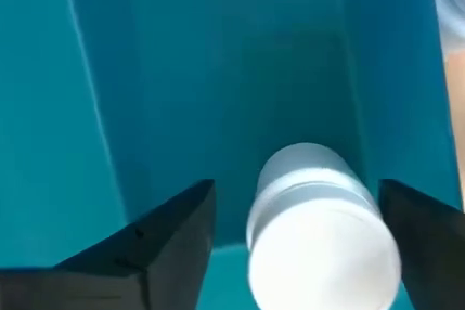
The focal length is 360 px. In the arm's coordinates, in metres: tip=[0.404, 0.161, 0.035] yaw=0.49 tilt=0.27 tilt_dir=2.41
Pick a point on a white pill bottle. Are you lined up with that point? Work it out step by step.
White pill bottle: at (319, 237)
Where the gripper would land: (306, 200)
Offset right in the picture ~ 0.003 m
Offset up in the picture ~ -0.001 m
Picture right, in the arm's axes = (cos(yaw), sin(yaw)) = (cos(0.49), sin(0.49)) = (0.882, 0.471)
Picture up, in the arm's axes = (-sin(yaw), cos(yaw)) = (-0.471, 0.882)
Move = offset right * picture right + offset up * picture up = 0.003 * (0.882, 0.471) + (-0.001) * (-0.471, 0.882) = (0.003, 0.001) m
Target = tip + move = (0.404, 0.161) + (0.003, 0.001) = (0.407, 0.162) m
Length of the move = sqrt(0.003**2 + 0.001**2) = 0.003 m
Lined up (within 0.02 m)? 0.003 < 0.02, so yes
